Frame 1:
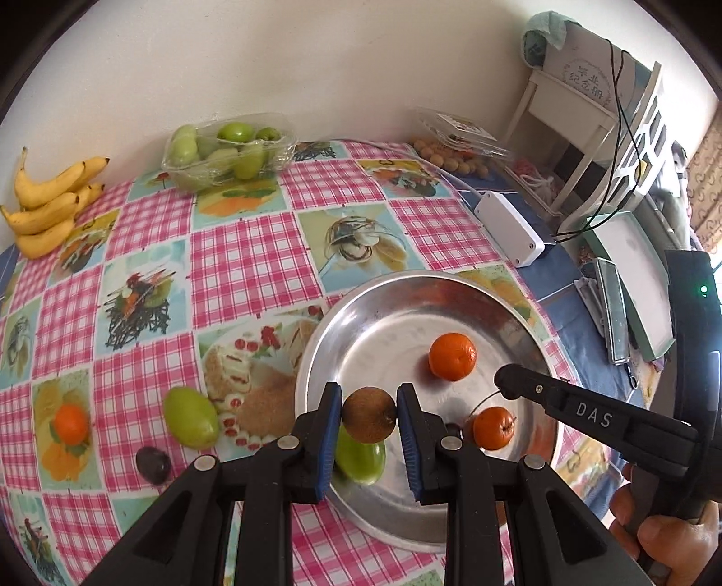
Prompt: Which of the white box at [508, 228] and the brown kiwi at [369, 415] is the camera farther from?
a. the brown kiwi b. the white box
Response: b. the white box

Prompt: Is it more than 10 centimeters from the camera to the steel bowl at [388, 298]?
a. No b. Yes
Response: b. Yes

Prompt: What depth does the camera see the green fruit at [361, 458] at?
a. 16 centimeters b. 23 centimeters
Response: a. 16 centimeters

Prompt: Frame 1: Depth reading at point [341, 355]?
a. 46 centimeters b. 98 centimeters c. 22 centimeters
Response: c. 22 centimeters

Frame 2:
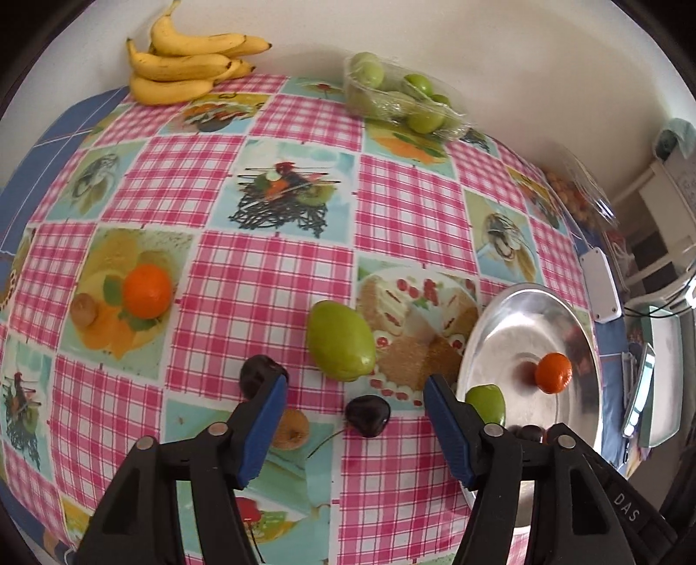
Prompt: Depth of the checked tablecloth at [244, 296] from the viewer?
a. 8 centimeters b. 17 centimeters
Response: b. 17 centimeters

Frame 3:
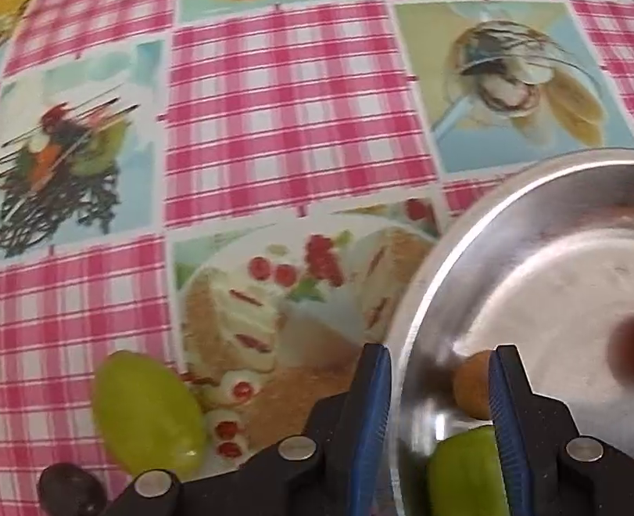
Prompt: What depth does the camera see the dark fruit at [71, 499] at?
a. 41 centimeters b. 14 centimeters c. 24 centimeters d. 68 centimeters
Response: b. 14 centimeters

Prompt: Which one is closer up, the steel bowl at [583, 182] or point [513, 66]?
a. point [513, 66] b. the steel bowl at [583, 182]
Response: b. the steel bowl at [583, 182]

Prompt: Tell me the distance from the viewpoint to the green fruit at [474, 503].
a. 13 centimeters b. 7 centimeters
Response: a. 13 centimeters

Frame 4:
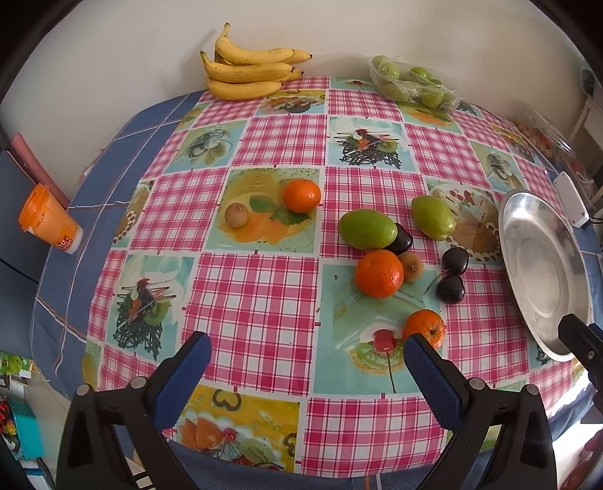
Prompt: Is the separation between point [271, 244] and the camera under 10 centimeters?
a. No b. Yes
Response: a. No

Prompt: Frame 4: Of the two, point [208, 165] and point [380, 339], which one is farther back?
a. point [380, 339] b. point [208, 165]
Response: b. point [208, 165]

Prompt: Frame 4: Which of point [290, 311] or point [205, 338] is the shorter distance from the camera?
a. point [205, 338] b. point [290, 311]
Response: a. point [205, 338]

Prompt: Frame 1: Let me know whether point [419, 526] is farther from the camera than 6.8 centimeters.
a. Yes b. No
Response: a. Yes

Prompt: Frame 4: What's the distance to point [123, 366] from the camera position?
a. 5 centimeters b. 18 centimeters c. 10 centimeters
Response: b. 18 centimeters

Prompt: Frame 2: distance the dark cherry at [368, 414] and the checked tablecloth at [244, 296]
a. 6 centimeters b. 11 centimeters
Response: b. 11 centimeters

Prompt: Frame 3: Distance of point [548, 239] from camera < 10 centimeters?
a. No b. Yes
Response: a. No

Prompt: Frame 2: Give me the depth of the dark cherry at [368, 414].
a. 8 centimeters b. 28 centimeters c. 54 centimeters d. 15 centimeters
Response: d. 15 centimeters

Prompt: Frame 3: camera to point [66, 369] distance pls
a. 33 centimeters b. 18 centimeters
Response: b. 18 centimeters

